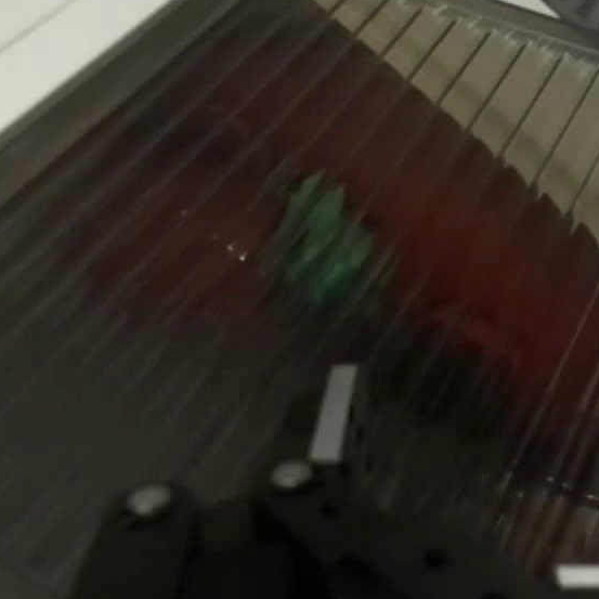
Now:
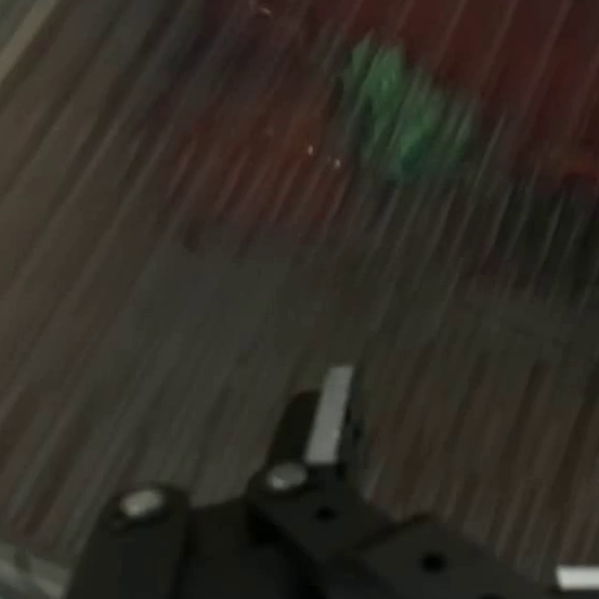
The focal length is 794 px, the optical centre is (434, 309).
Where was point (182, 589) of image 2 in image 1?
on the gripper
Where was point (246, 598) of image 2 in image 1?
on the gripper
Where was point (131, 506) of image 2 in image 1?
on the gripper
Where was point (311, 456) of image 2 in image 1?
on the gripper
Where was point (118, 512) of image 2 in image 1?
on the gripper
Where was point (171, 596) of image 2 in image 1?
on the gripper
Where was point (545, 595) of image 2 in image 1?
on the gripper
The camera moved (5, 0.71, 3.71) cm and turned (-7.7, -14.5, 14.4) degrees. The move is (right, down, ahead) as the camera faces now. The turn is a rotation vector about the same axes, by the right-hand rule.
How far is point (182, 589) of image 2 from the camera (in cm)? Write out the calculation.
Match in image 1: it moves with the camera, so can't triangulate
Estimated depth ≈ 9.5 cm
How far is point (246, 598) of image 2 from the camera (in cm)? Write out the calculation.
Match in image 1: it moves with the camera, so can't triangulate
Estimated depth ≈ 11.2 cm
